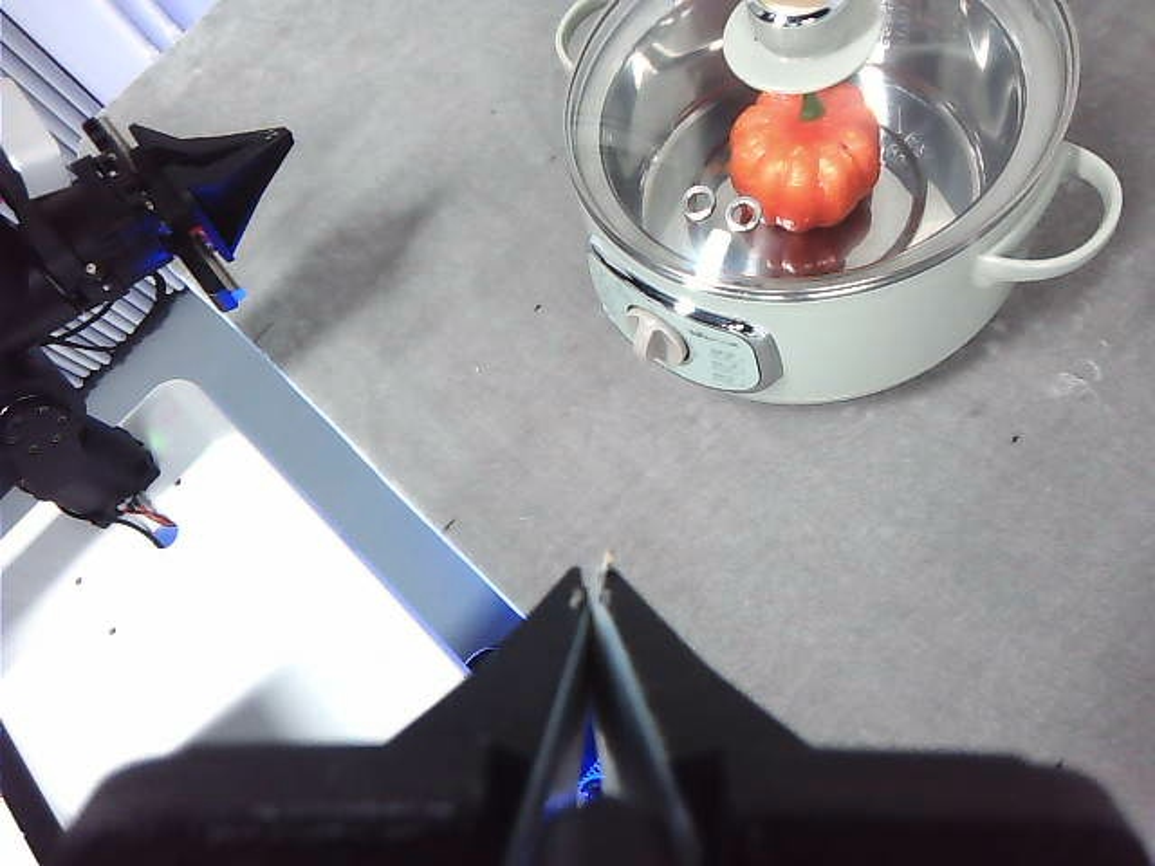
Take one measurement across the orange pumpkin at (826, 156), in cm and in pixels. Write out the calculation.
Actual span ~ 7.8 cm
Edges: (728, 169), (880, 149)
Span in the image = sqrt((880 - 728)**2 + (169 - 149)**2) = 153 px
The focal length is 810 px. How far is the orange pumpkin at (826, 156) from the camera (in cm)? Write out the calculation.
Distance = focal length * actual span / span in the image = 810 * 7.8 / 153 = 41.3 cm
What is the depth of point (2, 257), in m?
0.406
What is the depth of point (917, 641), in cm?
42.0
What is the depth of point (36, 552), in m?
0.569
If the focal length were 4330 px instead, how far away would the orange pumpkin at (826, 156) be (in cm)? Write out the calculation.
Distance = focal length * actual span / span in the image = 4330 * 7.8 / 153 = 220.7 cm
